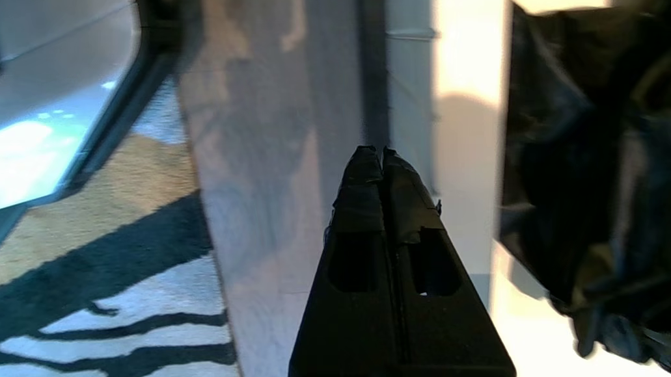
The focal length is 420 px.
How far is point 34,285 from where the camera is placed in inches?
23.34

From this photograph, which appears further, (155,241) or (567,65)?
(155,241)

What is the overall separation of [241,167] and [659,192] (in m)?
0.46

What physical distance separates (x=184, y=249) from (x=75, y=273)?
0.16m

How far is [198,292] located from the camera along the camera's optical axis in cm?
59.8

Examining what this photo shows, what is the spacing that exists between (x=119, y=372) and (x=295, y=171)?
0.42 metres

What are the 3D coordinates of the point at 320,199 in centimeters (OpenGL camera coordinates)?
(-2.0, -1.4, -56.1)

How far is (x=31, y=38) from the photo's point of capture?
256 millimetres

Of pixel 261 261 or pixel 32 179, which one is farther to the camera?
pixel 261 261

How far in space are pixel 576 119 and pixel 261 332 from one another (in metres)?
0.55

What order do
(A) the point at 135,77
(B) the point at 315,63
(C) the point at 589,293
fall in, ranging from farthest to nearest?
(B) the point at 315,63
(A) the point at 135,77
(C) the point at 589,293

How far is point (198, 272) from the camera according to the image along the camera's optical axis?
58.7 centimetres

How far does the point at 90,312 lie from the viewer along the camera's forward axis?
607 mm

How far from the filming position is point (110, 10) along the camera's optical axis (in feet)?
0.82

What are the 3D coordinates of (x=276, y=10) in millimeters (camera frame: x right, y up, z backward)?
(-68, 206, -481)

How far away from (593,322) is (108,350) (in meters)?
0.66

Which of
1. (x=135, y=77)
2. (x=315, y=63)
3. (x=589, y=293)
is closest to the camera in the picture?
(x=589, y=293)

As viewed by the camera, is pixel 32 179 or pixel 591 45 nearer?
pixel 591 45

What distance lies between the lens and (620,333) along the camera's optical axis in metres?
0.18

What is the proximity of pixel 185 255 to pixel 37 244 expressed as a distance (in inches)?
7.98

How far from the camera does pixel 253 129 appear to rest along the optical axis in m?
0.53

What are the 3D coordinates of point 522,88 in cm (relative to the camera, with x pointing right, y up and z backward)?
(8.4, 4.5, -18.6)

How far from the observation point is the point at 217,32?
48.9 centimetres
